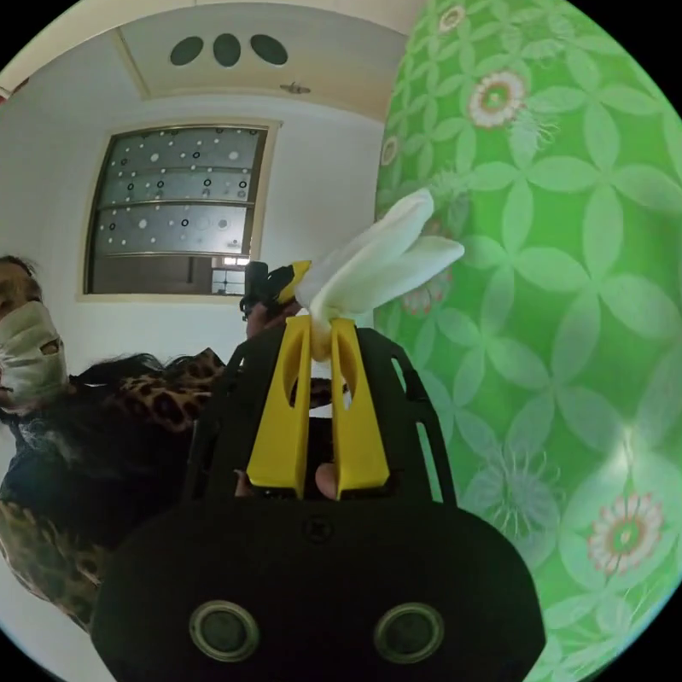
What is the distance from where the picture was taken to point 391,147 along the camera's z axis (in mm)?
180

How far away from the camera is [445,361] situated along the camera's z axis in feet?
0.438

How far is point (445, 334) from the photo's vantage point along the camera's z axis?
14.1 cm

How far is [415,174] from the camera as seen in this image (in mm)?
159

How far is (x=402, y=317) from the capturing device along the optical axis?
179 mm

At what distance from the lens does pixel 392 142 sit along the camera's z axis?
17.9 cm
